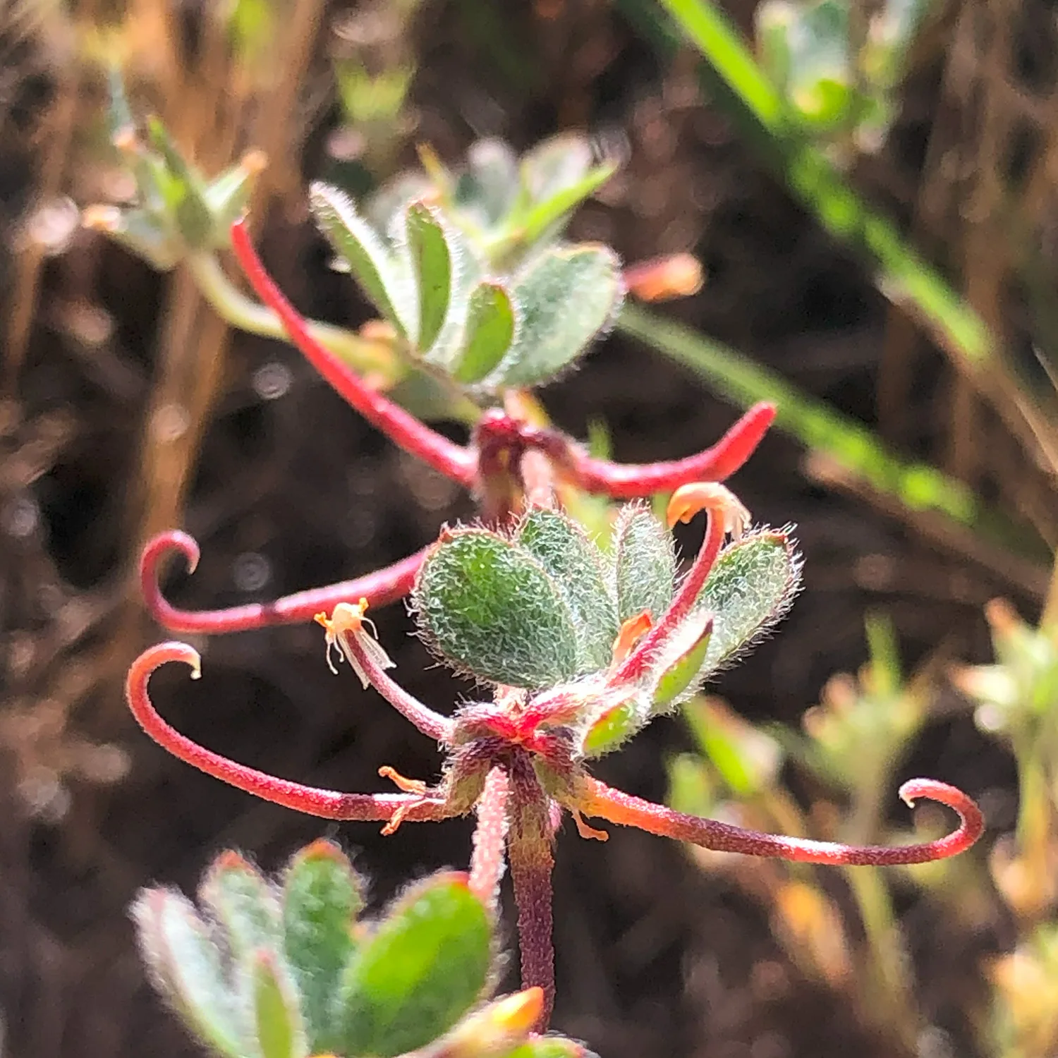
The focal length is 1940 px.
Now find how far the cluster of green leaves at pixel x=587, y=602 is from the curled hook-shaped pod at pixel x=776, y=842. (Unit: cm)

Roughly 1 cm

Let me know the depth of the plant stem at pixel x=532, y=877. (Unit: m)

Roughly 0.05 m

